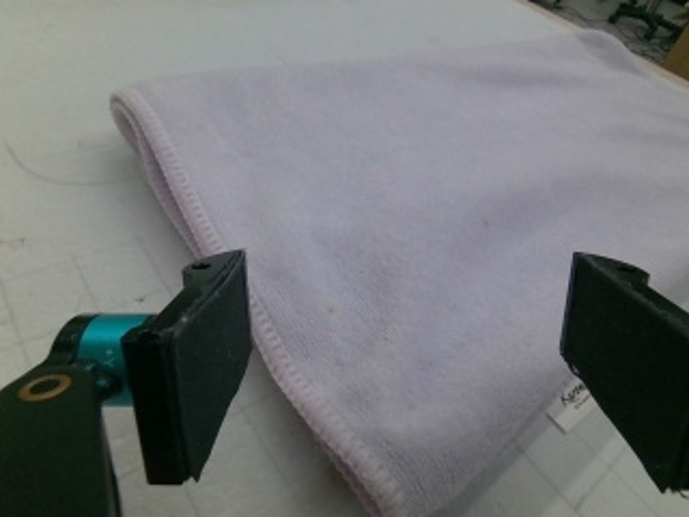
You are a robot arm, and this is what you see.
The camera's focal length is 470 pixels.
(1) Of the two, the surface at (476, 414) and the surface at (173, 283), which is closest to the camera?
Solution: The surface at (476, 414).
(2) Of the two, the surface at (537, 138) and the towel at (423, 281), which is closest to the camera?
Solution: The towel at (423, 281).
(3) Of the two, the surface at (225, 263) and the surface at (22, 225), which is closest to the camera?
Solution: The surface at (225, 263).
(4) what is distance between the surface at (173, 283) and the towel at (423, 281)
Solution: 8.1 centimeters.
